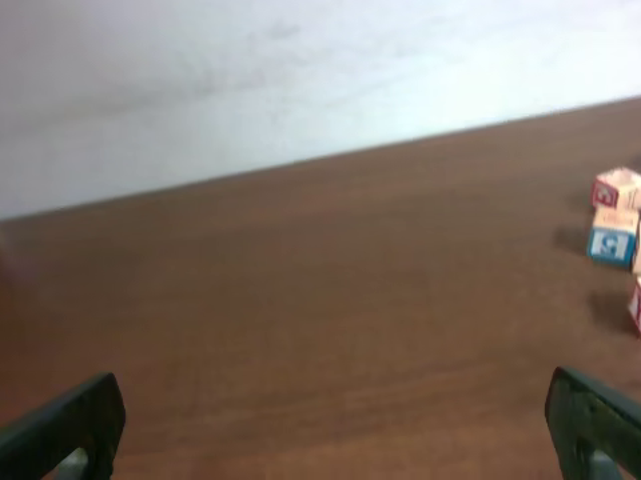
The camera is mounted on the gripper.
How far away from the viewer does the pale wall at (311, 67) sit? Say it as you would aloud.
Twenty-two inches.
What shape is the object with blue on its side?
A cube
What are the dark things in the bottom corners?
Gripper fingers
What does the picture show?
A mostly empty brown wooden surface in front of a pale wall, with a few small patterned blocks at the right edge and dark gripper fingers in the lower corners.
